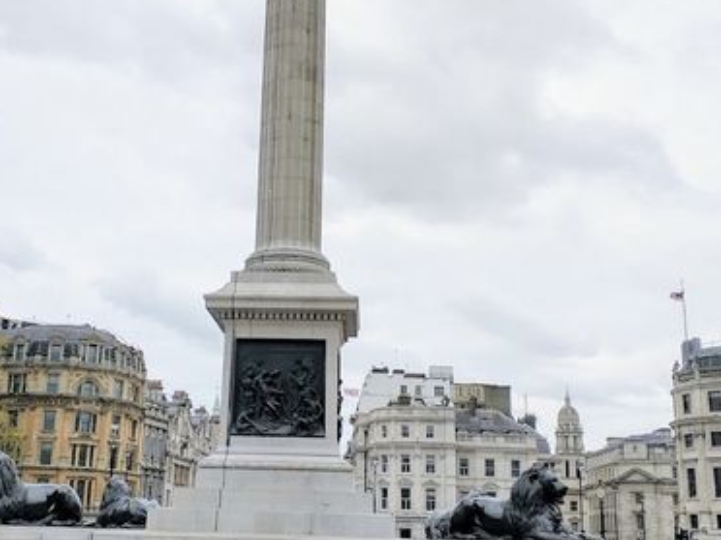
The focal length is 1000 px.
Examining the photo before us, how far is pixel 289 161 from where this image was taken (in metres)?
29.3

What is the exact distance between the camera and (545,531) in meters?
22.8

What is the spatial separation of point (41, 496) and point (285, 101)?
1339cm

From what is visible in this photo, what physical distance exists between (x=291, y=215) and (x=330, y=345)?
179 inches

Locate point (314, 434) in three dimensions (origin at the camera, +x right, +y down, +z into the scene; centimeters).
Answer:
(-119, 424, 2572)

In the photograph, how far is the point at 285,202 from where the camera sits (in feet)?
95.2

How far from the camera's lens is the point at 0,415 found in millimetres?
74109

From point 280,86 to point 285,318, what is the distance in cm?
774

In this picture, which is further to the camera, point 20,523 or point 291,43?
point 291,43

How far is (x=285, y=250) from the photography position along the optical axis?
28158 millimetres

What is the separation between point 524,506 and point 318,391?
6.10 metres

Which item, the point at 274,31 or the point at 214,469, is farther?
the point at 274,31

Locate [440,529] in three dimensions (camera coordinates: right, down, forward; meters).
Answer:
(1.97, 6.46, 25.14)

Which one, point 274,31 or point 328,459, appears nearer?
point 328,459

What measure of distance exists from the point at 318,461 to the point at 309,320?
369cm

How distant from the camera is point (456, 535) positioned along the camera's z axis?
77.0ft

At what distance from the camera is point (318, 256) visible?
28.7 metres

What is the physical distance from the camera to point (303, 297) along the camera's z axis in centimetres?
2624

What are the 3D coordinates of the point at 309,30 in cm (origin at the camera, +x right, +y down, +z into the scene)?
(-158, -734, 3045)

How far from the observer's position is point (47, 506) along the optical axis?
2340 cm

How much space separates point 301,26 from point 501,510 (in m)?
15.6
